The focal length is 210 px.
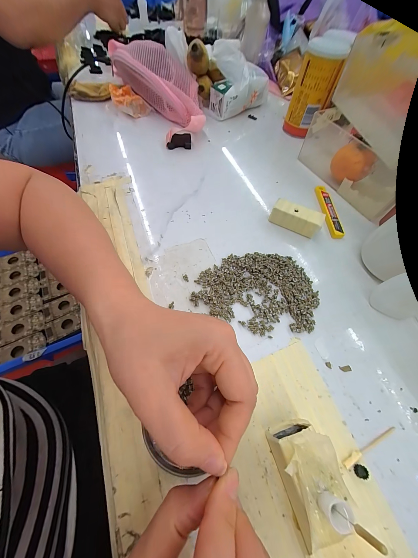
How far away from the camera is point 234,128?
0.461 metres

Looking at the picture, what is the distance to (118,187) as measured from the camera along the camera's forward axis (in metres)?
0.321

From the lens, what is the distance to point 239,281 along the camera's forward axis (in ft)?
0.803

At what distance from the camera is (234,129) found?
46.4 cm

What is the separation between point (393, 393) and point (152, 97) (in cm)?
60.1

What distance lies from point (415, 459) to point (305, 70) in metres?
0.520

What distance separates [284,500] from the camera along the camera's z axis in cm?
15.9

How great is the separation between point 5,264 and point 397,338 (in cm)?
81.2

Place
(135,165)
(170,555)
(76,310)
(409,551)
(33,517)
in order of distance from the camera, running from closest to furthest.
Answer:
(170,555) → (409,551) → (33,517) → (135,165) → (76,310)

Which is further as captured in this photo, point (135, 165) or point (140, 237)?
point (135, 165)

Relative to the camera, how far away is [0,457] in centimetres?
16.0

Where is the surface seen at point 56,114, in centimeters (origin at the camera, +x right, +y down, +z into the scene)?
(-47.3, -51.2, 65.3)

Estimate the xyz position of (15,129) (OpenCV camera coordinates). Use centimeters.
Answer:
(-62.2, -48.0, 67.5)

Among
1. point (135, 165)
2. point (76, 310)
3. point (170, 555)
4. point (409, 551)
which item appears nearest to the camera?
point (170, 555)

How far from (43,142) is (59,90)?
322mm

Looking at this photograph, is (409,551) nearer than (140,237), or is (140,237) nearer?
(409,551)

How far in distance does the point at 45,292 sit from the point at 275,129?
2.194 feet

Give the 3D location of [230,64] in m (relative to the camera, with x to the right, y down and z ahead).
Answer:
(0.041, -0.404, 0.397)

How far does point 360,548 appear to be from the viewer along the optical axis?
0.127 m

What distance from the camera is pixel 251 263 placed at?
25.5 centimetres

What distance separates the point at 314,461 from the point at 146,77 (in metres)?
0.592

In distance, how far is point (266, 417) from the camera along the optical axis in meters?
0.185

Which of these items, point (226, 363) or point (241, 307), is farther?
point (241, 307)
